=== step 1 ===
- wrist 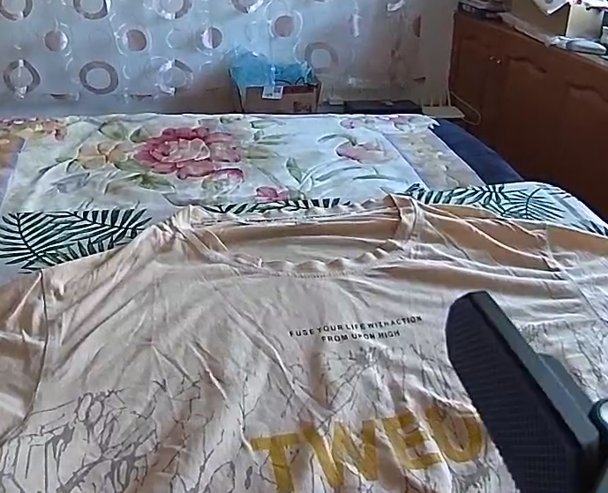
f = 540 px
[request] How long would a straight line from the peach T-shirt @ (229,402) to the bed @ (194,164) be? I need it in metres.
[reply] 0.98
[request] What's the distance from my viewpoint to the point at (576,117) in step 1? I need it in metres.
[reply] 1.61
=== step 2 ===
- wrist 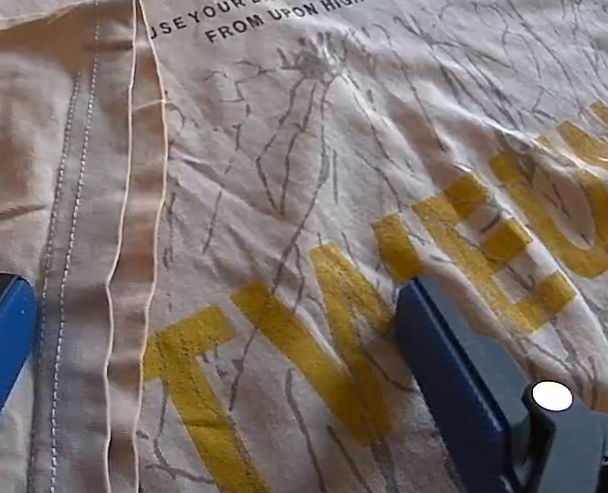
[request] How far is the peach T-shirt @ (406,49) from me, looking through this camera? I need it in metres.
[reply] 0.16
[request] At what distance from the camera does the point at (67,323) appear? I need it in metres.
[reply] 0.11
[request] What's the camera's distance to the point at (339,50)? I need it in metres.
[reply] 0.16
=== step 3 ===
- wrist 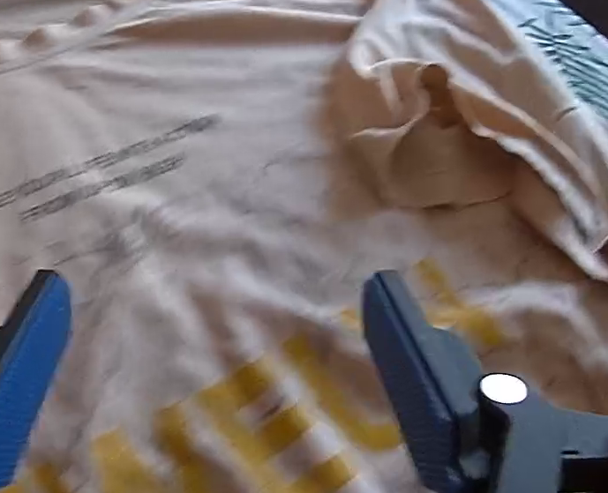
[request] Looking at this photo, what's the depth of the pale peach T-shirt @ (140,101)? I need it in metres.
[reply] 0.20
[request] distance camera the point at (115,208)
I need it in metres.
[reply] 0.17
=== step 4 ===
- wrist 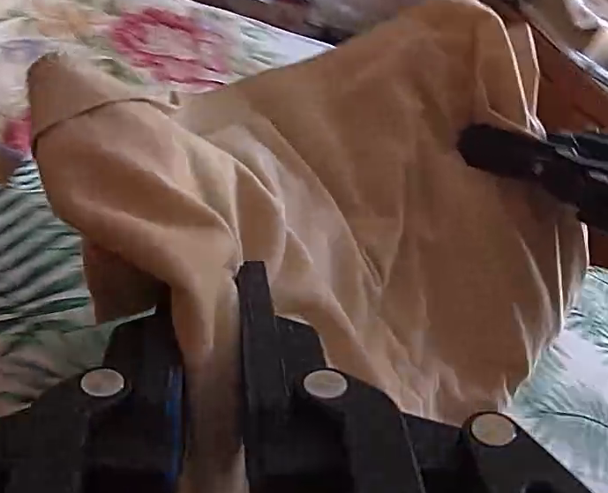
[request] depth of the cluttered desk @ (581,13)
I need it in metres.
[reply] 1.52
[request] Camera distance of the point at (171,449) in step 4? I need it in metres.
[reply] 0.07
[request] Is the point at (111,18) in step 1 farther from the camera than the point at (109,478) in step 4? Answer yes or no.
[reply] yes
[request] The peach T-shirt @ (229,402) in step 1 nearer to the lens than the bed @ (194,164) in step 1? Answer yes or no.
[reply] yes
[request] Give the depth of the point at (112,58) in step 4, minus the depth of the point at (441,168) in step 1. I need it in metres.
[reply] -0.47
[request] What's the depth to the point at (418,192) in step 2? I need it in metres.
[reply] 0.14
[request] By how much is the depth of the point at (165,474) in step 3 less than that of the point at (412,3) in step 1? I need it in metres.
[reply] 1.96
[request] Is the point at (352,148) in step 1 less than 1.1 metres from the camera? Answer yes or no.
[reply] no
